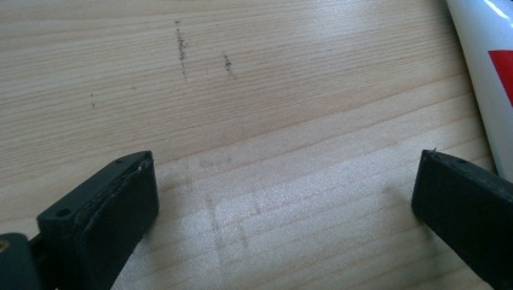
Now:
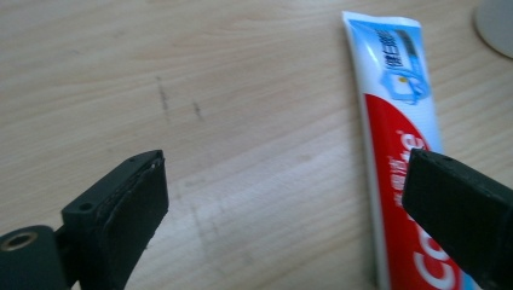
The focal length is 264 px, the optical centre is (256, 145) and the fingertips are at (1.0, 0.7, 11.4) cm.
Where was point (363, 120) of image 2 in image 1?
[480, 93]
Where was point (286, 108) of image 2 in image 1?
[356, 72]
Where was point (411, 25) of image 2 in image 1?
out of view
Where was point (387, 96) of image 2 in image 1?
out of view
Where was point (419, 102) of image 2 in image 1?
out of view
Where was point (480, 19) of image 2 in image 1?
out of view
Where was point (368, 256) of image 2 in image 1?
out of view
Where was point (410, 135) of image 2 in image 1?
out of view
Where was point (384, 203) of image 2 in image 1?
out of view
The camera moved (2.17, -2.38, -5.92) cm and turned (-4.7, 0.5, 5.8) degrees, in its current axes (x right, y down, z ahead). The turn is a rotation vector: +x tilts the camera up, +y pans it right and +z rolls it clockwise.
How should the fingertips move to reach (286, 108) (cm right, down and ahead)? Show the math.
Match in image 1: (356, 72)
Lens distortion: small
Corrected for the turn = (356, 72) rotated by (4.7, -0.5, -5.8) degrees = (347, 38)
Disparity in y = 38 − 108 = -70 px
Pixels from centre = 38 − 145 = -107 px
Depth = (focal length × move down − pixels from centre × move ahead) ÷ disparity = (264 × (-2.38) − (-107) × (-5.92)) ÷ (-70) = (-628.32 − 633.44) ÷ (-70) = -1261.76 ÷ (-70) = 18.0 cm
Right of the camera = (x − centre x) × depth ÷ focal length = (286 − 256) × 18.0 ÷ 264 = 2.0 cm
Down from the camera = (y − centre y) × depth ÷ focal length = (108 − 145) × 18.0 ÷ 264 = -2.5 cm
Offset = (right, down, depth) − fingertips = (2.0, -2.5, 18.0) − (1.0, 0.7, 11.4) = (1.0, -3.2, 6.6) cm
Between the fingers? no
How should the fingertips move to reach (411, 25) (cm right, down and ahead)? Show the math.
Match in image 1: out of view, so can't triangulate
Estimated depth ≈ 19.1 cm
Right of the camera ≈ 11.4 cm
Down from the camera ≈ -8.8 cm
Offset = (right, down, depth) − fingertips = (11.4, -8.8, 19.1) − (1.0, 0.7, 11.4) = (10.4, -9.5, 7.7) cm
Between the fingers? no
